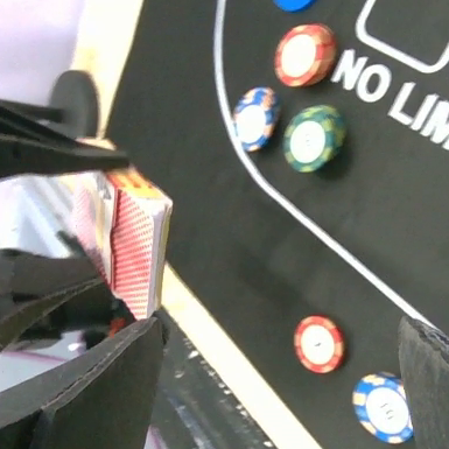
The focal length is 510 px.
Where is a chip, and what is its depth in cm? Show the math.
Position in the image: (377, 395)
Opposite edges: (373, 375), (390, 444)
Apparent size = √((390 - 373)² + (444 - 375)²) = 71 px
Actual size ≈ 4.3 cm
Depth = focal length × actual size / apparent size = 510 × 4.3 / 71 = 30.9 cm
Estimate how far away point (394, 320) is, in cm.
32.4
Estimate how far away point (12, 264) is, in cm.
29.8
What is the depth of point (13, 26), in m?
0.595
